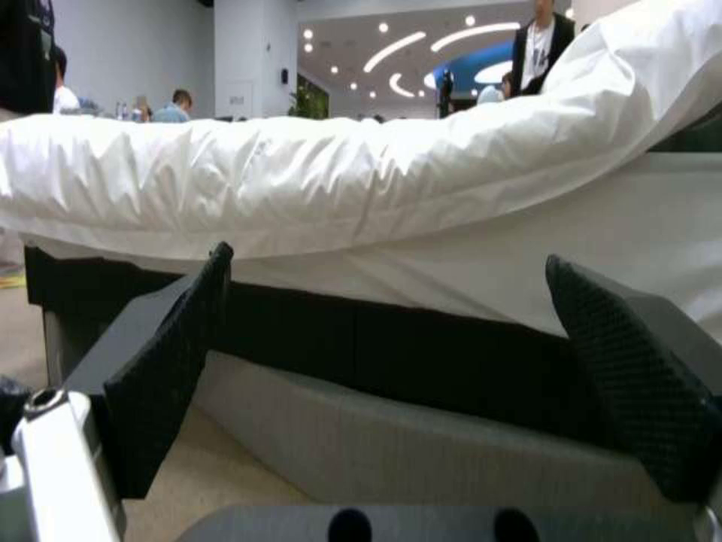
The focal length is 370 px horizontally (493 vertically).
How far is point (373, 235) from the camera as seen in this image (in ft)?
1.830

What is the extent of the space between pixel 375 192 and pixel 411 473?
13.20 inches

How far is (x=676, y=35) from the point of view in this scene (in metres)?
0.460

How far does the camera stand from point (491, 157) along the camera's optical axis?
480mm

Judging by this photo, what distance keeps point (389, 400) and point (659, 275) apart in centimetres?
39.3

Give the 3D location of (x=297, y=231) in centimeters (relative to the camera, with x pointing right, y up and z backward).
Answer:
(-10.2, 4.7, -58.5)

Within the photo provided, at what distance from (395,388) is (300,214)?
0.859ft

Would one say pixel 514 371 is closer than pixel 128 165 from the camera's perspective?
Yes

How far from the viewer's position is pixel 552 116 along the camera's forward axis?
0.465 m

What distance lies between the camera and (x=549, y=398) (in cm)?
52.4

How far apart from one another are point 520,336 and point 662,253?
0.186 m

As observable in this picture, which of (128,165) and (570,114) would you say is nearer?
(570,114)

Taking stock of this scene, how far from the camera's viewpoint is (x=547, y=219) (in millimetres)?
488

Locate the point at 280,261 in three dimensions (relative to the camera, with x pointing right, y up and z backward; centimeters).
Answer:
(-13.8, 1.2, -62.2)

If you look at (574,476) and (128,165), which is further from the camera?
(128,165)

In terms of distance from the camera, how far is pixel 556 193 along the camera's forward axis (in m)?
0.470

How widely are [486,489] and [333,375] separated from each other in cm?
27.9

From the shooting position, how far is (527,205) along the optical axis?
0.479 m

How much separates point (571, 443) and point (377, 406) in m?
0.288

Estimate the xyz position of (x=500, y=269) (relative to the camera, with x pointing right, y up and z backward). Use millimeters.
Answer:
(195, 2, -514)

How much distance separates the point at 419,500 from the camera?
584 millimetres
